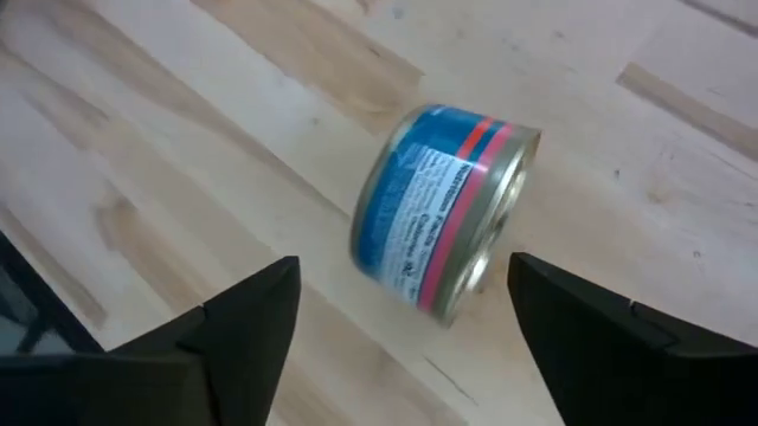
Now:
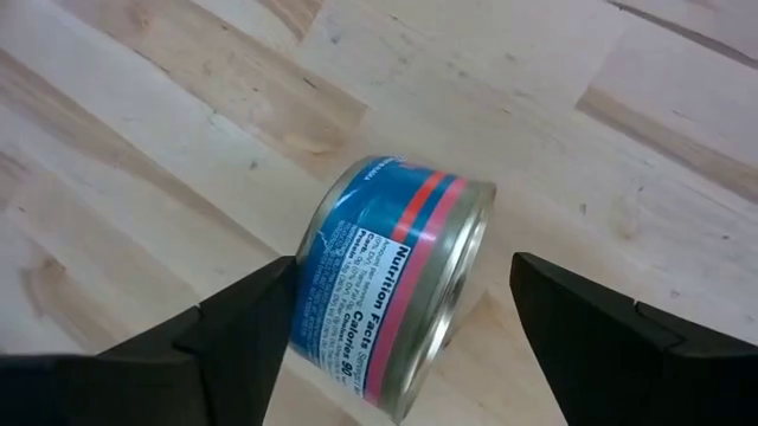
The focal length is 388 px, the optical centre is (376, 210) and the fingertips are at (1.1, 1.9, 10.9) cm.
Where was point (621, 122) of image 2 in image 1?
[657, 96]
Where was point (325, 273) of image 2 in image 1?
[397, 183]
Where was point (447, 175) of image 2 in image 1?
[496, 121]
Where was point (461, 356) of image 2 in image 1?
[496, 303]
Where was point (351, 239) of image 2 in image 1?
[421, 156]
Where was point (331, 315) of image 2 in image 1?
[399, 218]
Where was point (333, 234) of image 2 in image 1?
[406, 153]
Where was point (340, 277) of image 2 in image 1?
[411, 186]
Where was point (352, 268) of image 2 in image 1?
[422, 178]
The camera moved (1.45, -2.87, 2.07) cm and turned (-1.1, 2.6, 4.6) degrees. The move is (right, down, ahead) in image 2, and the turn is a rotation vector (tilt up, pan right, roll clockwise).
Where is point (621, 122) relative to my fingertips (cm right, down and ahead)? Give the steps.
In image 1: (657, 96)
Lens distortion: small
Without the rotation = (657, 96) rotated by (1.1, -2.6, -4.6) degrees = (623, 70)
Disparity in y = 70 − 122 = -52 px
Pixels from centre = 70 − 210 = -140 px
Depth = (focal length × move down − pixels from centre × move ahead) / disparity = (388 × (-2.87) − (-140) × 2.07) / (-52) = (-1113.56 − (-289.8)) / (-52) = -823.76 / (-52) = 15.8 cm
Right of the camera = (x − centre x) × depth / focal length = (621 − 376) × 15.8 / 388 = 10.0 cm
Down from the camera = (y − centre y) × depth / focal length = (122 − 210) × 15.8 / 388 = -3.6 cm
From the fingertips = (right, down, depth) − fingertips = (10.0, -3.6, 15.8) − (1.1, 1.9, 10.9) = (8.9, -5.5, 4.9) cm
Would closing now pinch that exact spot? no
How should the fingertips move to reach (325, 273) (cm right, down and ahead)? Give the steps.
In image 1: (397, 183)
Lens distortion: small
Without the rotation = (397, 183) rotated by (1.1, -2.6, -4.6) degrees = (377, 175)
Disparity in y = 175 − 273 = -98 px
Pixels from centre = 175 − 210 = -35 px
Depth = (focal length × move down − pixels from centre × move ahead) / disparity = (388 × (-2.87) − (-35) × 2.07) / (-98) = (-1113.56 − (-72.45)) / (-98) = -1041.11 / (-98) = 10.6 cm
Right of the camera = (x − centre x) × depth / focal length = (325 − 376) × 10.6 / 388 = -1.4 cm
Down from the camera = (y − centre y) × depth / focal length = (273 − 210) × 10.6 / 388 = 1.7 cm
From the fingertips = (right, down, depth) − fingertips = (-1.4, 1.7, 10.6) − (1.1, 1.9, 10.9) = (-2.5, -0.2, -0.3) cm
Would closing now pinch that exact spot? maybe
